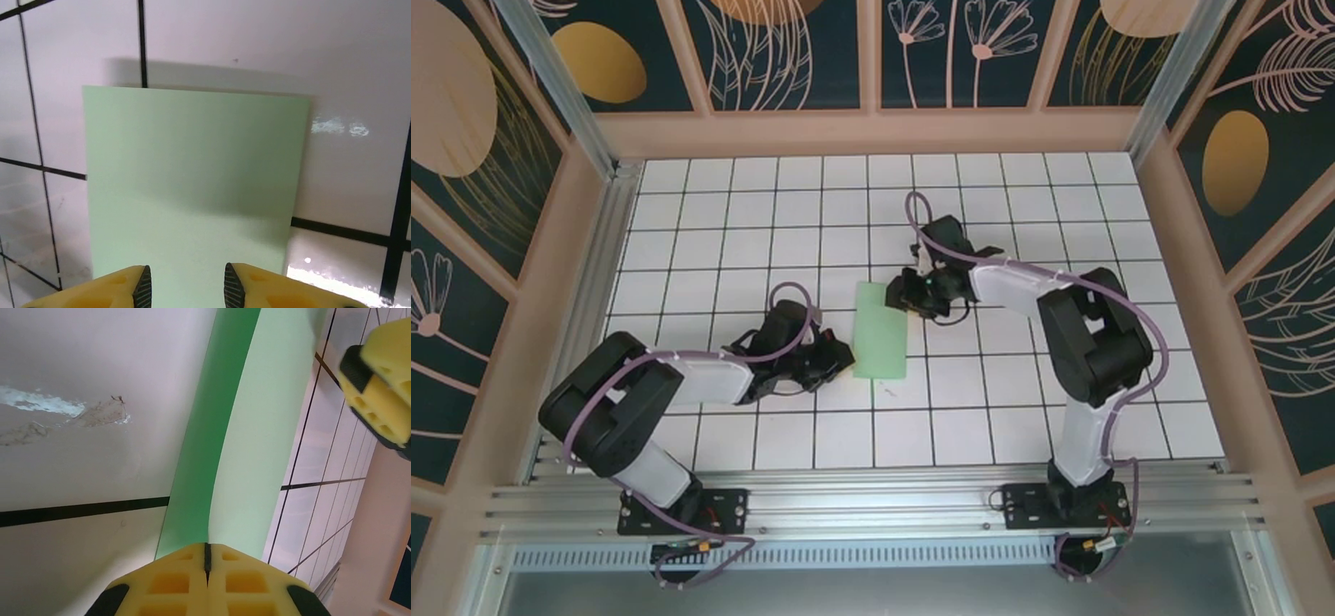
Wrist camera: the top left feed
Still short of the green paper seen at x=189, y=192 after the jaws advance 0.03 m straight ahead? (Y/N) Y.
